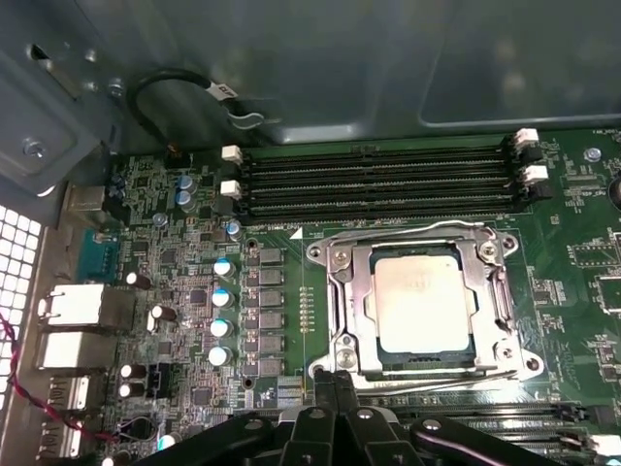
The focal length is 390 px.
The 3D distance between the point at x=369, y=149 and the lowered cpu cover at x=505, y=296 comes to 99 millimeters.
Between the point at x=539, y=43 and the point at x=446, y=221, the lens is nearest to the point at x=539, y=43.
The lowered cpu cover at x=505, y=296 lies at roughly 173 millimeters from the camera.
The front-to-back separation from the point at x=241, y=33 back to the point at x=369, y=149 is 59 millimeters.
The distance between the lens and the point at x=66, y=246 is 177 millimeters.
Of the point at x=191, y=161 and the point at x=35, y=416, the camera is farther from the point at x=191, y=161.
